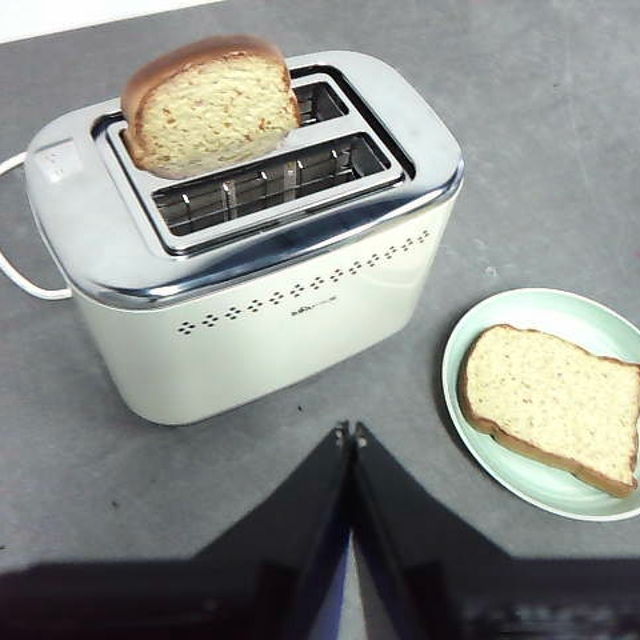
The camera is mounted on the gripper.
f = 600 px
Please work out how wide the bread located at (558, 403) is. Give it in mm. A rough figure will do. Digits only. 141
between the toaster located at (223, 286) and the bread located at (558, 403) which is further from camera bread
Work out how far the mint-green plate located at (563, 314) is from the camera's viewpoint. Give it in mm. A rough figure will do. Digits only. 549
